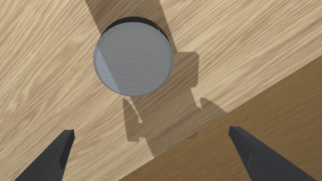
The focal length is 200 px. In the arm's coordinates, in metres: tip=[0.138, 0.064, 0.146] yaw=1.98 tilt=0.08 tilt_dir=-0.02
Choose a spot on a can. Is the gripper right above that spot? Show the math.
Can: at (133, 57)
Going straight down, the gripper lands at: (146, 58)
Offset right in the picture: about -0.014 m
Offset up in the picture: about 0.002 m
Picture right, in the arm's axes = (cos(yaw), sin(yaw)) = (cos(1.98), sin(1.98)) = (-0.398, 0.917)
Picture up, in the arm's axes = (-sin(yaw), cos(yaw)) = (-0.917, -0.398)
Move = offset right * picture right + offset up * picture up = -0.014 * (-0.398, 0.917) + 0.002 * (-0.917, -0.398) = (0.004, -0.014) m
Goal = tip + move = (0.138, 0.064) + (0.004, -0.014) = (0.142, 0.050) m
Distance to move = sqrt(0.004^2 + (-0.014)^2) = 0.015 m
Lined up (within 0.02 m)? 0.015 < 0.02, so yes
